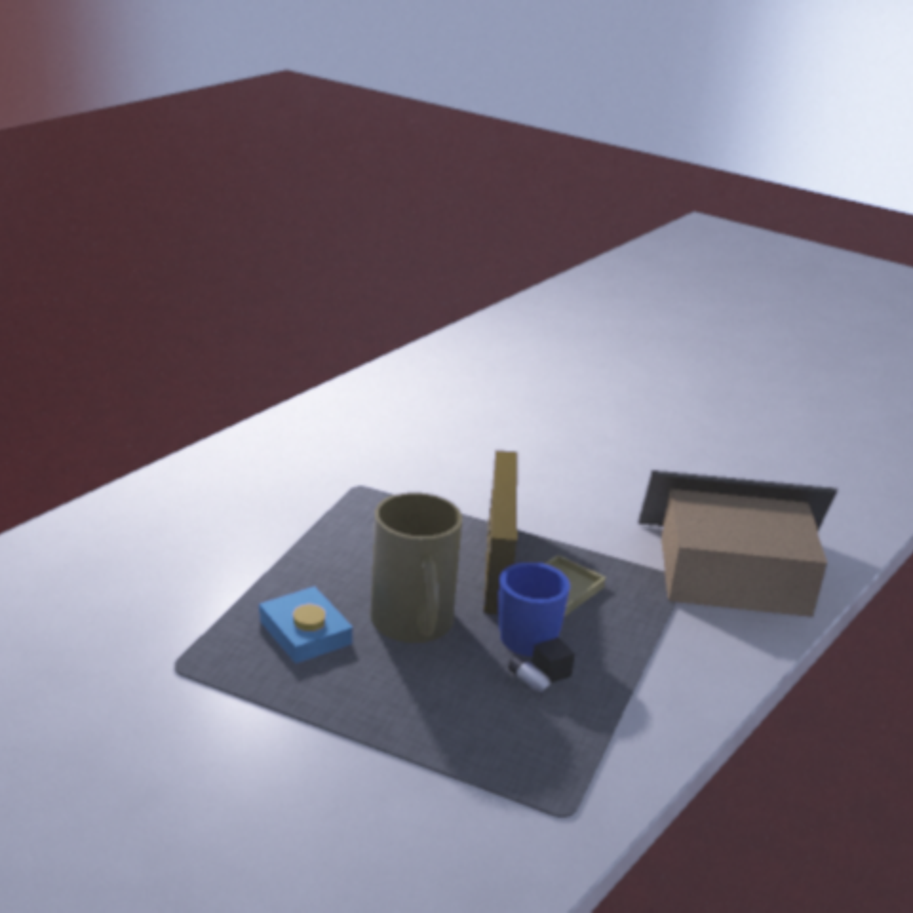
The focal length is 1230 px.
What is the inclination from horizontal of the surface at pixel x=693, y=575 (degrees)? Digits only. 90
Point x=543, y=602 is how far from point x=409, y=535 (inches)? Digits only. 5.4
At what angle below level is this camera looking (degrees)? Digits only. 29
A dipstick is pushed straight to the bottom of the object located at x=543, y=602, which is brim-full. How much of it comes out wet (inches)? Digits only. 2.1
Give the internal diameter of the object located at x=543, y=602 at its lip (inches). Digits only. 1.9
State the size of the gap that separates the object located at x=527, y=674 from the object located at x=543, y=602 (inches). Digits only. 0.7
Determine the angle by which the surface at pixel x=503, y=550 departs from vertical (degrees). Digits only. 0
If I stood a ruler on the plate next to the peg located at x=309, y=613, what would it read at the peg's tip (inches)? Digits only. 0.3
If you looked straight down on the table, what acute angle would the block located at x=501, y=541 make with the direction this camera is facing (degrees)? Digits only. 1
